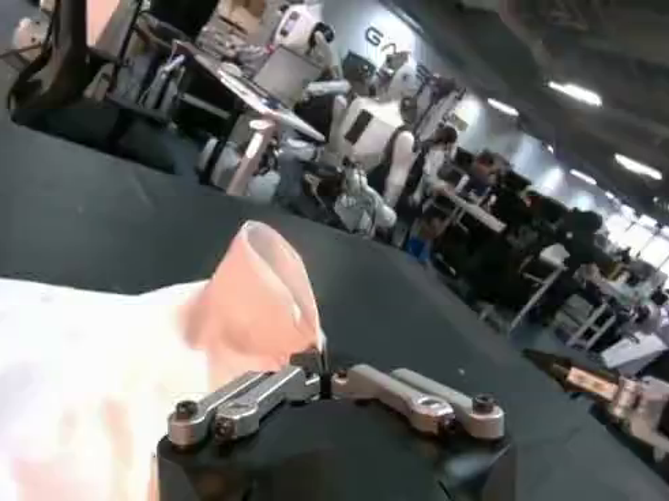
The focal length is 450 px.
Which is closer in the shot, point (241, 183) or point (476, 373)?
point (476, 373)

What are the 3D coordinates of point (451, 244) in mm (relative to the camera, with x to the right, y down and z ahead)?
(936, -50, 3713)

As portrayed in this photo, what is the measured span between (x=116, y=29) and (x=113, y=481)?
238.0cm

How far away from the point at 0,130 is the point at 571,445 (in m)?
0.739

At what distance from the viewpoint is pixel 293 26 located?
2.799m

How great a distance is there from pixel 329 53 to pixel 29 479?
2.933m

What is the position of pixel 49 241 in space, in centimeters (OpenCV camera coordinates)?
(-22.8, -0.7, 34.1)

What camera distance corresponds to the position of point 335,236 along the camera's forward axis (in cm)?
74.1

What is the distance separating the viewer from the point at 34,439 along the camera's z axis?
20.6 cm

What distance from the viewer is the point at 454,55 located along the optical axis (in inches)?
235.52

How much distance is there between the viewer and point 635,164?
5.674 m

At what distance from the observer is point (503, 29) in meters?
5.930

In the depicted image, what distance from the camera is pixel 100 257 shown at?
35.8 centimetres

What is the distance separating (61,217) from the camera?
37.5 cm

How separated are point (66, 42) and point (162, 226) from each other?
48.05 inches

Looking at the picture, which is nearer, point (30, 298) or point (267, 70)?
point (30, 298)

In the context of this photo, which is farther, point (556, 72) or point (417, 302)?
point (556, 72)

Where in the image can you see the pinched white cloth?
[256,294]
